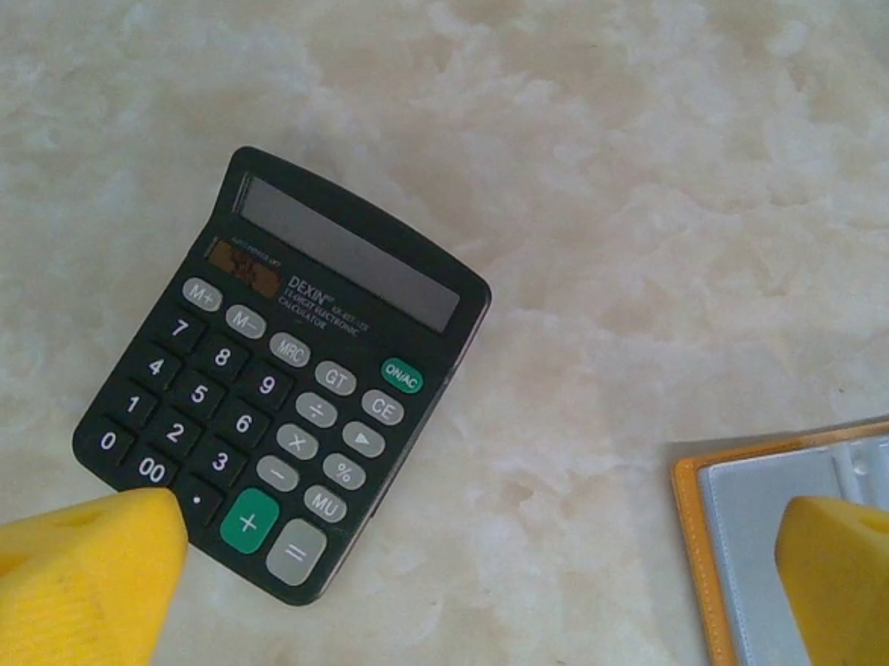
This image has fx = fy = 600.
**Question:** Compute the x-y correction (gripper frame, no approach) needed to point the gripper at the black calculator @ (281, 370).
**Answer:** 7.7 centimeters to the left and 5.2 centimeters down

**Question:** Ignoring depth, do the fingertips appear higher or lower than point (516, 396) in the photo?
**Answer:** lower

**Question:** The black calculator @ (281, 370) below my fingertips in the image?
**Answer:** no

